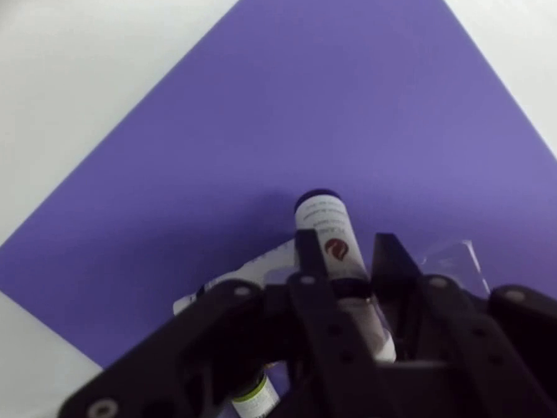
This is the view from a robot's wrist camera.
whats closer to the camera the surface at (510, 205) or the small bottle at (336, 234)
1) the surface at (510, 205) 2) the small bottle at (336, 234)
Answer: 2
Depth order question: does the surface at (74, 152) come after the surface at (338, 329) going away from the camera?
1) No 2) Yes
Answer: 2
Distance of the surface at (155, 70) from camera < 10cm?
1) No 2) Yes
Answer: 1
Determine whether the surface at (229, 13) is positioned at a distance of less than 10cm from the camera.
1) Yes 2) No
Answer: 2
